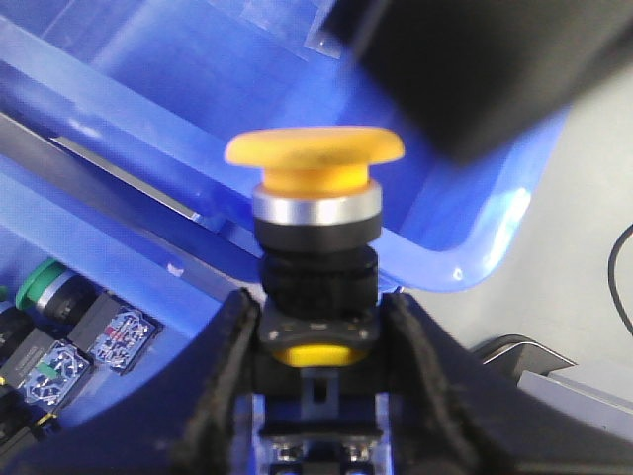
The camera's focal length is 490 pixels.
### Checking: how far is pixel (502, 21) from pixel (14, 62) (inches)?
about 6.6 inches

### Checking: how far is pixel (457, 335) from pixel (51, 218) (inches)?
about 40.1 inches

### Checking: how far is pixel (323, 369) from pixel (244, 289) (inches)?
about 1.1 inches

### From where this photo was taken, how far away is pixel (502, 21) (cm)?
about 12.4 centimeters

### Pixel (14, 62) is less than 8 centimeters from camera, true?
no

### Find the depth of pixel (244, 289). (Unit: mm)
about 116 millimeters

